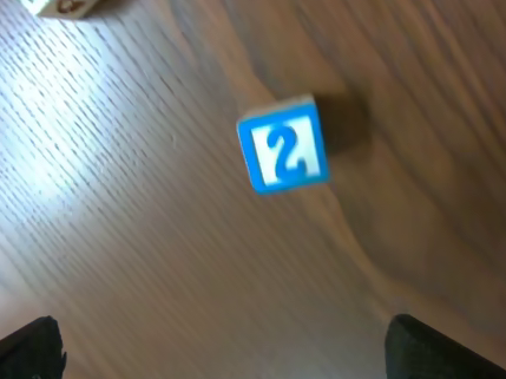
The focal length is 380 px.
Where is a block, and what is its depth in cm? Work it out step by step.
Pixel: (281, 129)
Opposite edges: (274, 105), (292, 187)
Size in pixels = sqrt((292 - 274)**2 + (187 - 105)**2) = 84 px
Actual size ~ 3.2 cm
Depth = focal length * actual size / size in pixels = 380 * 3.2 / 84 = 14.5 cm
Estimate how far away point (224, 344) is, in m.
0.224
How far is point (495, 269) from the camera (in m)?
0.176
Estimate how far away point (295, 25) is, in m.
0.155
